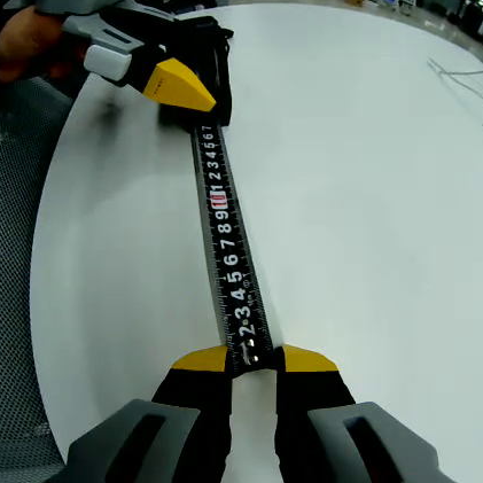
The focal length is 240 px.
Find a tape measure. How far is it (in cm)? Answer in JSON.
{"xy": [235, 289], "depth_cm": 11.9}
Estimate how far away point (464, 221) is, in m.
0.15
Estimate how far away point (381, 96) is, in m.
0.20
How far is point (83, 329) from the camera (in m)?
0.12
